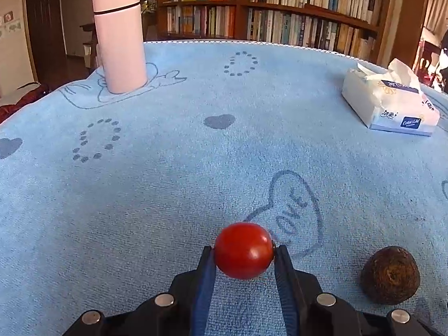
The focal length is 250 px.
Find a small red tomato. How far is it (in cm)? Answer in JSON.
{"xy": [244, 250], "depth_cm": 10.8}
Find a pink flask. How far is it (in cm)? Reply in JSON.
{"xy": [120, 40], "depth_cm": 25.1}
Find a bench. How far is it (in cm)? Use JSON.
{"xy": [167, 174], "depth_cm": 19.2}
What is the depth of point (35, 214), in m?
0.141
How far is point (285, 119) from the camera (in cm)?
26.0
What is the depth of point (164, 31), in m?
1.620
